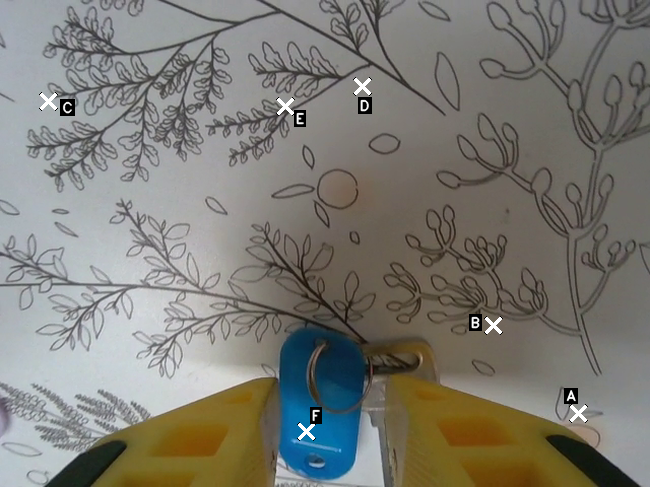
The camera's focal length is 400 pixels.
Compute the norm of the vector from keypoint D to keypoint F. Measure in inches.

3.3 inches

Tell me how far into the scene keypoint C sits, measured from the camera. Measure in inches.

3.3 inches

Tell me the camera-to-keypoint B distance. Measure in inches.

3.8 inches

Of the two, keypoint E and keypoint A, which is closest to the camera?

keypoint E

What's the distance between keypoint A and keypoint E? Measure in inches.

4.2 inches

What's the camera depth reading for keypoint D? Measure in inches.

3.2 inches

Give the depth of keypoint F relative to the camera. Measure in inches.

3.9 inches

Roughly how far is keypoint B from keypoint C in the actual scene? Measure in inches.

4.5 inches

